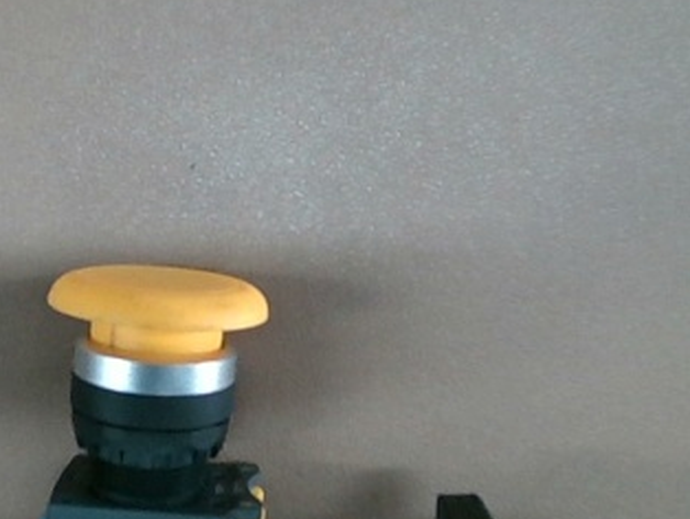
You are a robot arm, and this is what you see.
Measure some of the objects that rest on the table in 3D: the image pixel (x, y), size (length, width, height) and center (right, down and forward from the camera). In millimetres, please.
yellow push button switch: [132, 311]; [38, 16, 21]; [-35, 10, 159] mm

